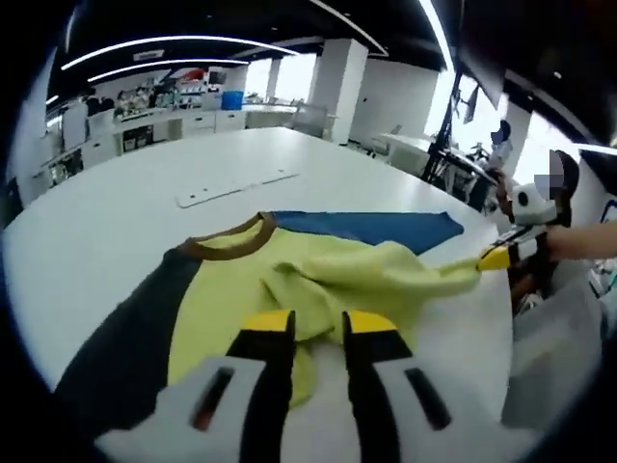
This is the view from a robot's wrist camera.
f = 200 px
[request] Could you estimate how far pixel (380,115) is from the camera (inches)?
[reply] 173.6 inches.
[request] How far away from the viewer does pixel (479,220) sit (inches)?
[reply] 20.5 inches.
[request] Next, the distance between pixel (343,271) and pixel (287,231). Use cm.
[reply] 13.7 centimeters.
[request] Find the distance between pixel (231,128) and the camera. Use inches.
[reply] 81.7 inches.
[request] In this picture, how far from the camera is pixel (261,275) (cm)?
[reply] 22.5 centimeters.
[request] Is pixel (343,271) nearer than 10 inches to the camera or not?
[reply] Yes.
